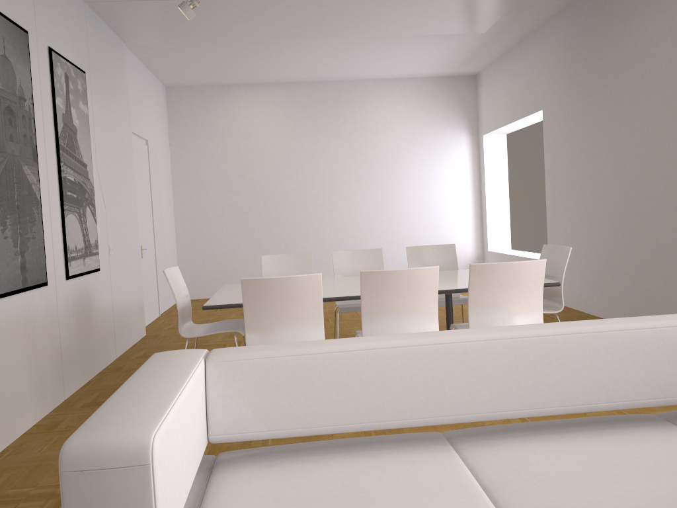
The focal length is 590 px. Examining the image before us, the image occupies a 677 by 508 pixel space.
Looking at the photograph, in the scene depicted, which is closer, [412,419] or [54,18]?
[412,419]

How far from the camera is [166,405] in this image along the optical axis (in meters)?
1.33

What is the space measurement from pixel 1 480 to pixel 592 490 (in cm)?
288

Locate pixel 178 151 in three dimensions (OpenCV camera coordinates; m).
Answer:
(-2.63, -1.47, 9.62)

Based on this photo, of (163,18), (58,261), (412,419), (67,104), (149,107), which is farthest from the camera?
(149,107)

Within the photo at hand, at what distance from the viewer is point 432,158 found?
32.7 feet

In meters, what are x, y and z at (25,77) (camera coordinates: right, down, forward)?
(-2.13, -1.11, 3.98)

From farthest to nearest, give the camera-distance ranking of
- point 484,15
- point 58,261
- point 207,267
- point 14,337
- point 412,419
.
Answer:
1. point 207,267
2. point 484,15
3. point 58,261
4. point 14,337
5. point 412,419

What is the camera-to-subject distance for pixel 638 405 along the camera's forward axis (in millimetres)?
1851

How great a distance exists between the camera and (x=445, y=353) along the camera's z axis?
182 cm

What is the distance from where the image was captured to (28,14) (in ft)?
13.5

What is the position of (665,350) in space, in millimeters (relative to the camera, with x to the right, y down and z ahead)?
(1043, 346, 1871)

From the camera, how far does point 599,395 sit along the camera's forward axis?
1.84 m

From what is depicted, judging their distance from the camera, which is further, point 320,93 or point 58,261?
point 320,93

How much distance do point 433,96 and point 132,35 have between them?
524cm

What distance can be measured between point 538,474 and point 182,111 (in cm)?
902

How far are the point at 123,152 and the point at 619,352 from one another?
565 centimetres

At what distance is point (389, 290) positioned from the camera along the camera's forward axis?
349cm

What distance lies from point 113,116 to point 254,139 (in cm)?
383

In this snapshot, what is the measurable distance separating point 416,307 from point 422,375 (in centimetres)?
175

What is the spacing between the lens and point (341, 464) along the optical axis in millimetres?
1731

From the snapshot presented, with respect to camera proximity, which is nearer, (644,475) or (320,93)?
(644,475)

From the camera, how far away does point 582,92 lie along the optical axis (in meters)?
6.45
